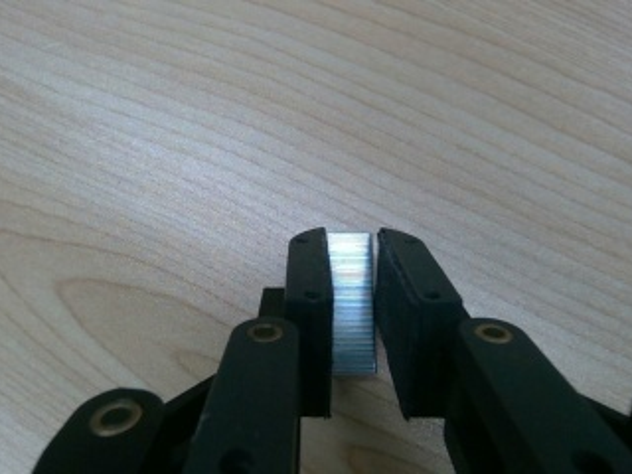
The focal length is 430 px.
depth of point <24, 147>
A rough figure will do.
13 centimeters
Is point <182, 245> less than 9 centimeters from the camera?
No
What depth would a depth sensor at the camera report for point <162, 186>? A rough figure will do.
12 centimeters
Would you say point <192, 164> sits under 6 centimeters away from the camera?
No
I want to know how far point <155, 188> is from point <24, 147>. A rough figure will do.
4 centimeters
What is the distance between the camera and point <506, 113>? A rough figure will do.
13 centimeters
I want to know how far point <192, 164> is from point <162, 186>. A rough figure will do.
1 centimeter
